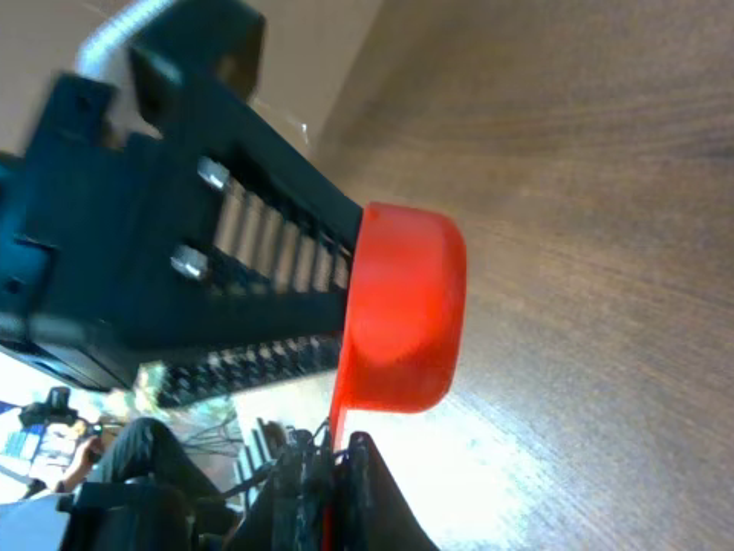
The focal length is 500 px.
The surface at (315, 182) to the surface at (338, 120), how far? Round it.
about 67 centimetres

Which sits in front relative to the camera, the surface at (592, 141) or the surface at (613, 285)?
the surface at (613, 285)

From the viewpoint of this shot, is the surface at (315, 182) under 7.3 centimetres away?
no

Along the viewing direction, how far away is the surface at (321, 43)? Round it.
about 80 centimetres

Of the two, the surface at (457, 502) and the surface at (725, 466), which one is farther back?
the surface at (457, 502)

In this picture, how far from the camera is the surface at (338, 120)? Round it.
about 76 centimetres

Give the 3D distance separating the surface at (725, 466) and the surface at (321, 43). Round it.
about 78 centimetres

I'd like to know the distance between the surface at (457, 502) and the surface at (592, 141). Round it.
about 22 centimetres

